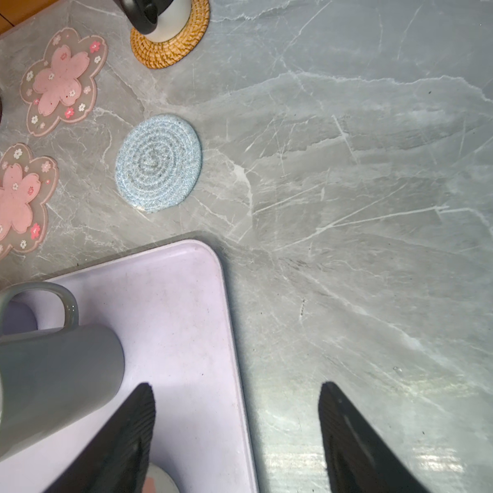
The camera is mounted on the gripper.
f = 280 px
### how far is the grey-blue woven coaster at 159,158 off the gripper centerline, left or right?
To line the gripper up with the grey-blue woven coaster at 159,158, it needs to move 80 mm to the left.

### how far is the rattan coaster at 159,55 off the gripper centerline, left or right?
To line the gripper up with the rattan coaster at 159,55, it needs to move 87 mm to the left.

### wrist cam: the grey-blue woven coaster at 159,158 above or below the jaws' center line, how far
The gripper-frame vertical offset from the gripper line to the grey-blue woven coaster at 159,158 comes out to 25 mm up.

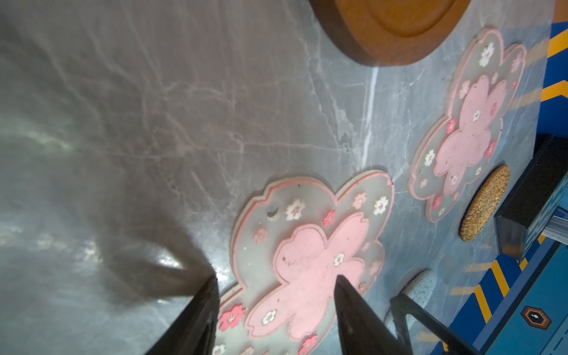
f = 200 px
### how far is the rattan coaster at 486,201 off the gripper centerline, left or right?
To line the gripper up with the rattan coaster at 486,201, it needs to move 279 mm to the right.

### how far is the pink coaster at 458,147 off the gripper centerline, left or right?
To line the gripper up with the pink coaster at 458,147, it needs to move 159 mm to the right.

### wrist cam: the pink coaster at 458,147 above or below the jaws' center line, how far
The gripper-frame vertical offset from the gripper line to the pink coaster at 458,147 comes out to 30 mm up.

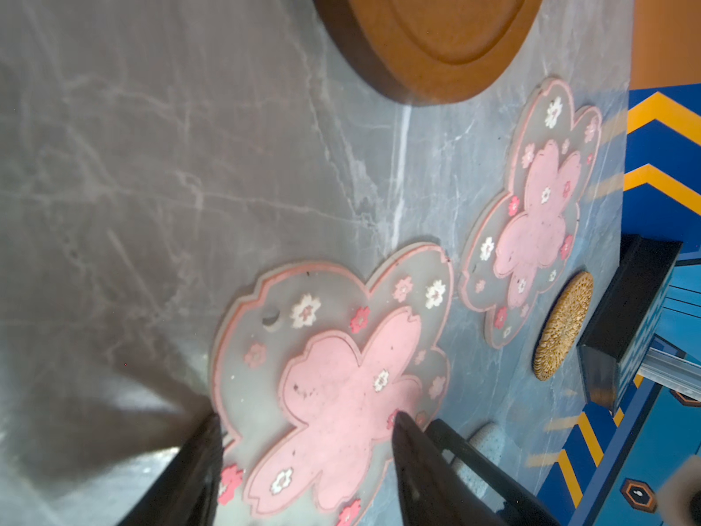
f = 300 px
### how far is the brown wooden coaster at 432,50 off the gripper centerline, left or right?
To line the gripper up with the brown wooden coaster at 432,50, it needs to move 39 mm to the right.

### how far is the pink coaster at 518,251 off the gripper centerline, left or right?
To line the gripper up with the pink coaster at 518,251, it needs to move 131 mm to the right.

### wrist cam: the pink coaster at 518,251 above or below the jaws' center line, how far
The gripper-frame vertical offset from the gripper line to the pink coaster at 518,251 comes out to 10 mm up.

